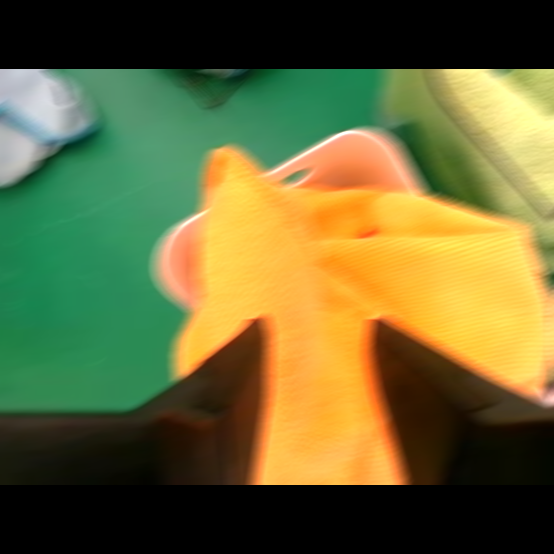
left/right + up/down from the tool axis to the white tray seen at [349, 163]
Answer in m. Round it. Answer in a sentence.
For the TCP to aim directly at the white tray seen at [349, 163], the required in-plane correction is 0.03 meters right and 0.04 meters up.
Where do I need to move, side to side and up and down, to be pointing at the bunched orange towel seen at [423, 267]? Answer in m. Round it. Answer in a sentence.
The alignment correction needed for the bunched orange towel seen at [423, 267] in the tool frame is 0.05 meters right and 0.00 meters up.
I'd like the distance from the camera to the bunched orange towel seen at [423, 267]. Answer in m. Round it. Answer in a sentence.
From the viewpoint of this photo, the bunched orange towel seen at [423, 267] is 0.17 meters away.
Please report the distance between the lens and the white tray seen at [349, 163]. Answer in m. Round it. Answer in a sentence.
Along the camera's viewing axis, the white tray seen at [349, 163] is 0.21 meters out.
